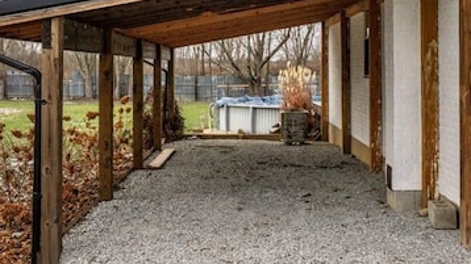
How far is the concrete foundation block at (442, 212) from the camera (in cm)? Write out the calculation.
Edges: (442, 198), (442, 229)
Physical span: about 29.4 cm
Apparent span = 229 - 198 = 31 px
Focal length: about 560 px
Distance = focal length * physical span / apparent span = 560 * 29.4 / 31 = 531.1 cm
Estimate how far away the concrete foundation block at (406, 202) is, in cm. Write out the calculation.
Edges: (386, 200), (421, 201)
Physical span: about 36.8 cm
Apparent span = sqrt((421 - 386)^2 + (201 - 200)^2) = 35 px
Distance = focal length * physical span / apparent span = 560 * 36.8 / 35 = 588.8 cm
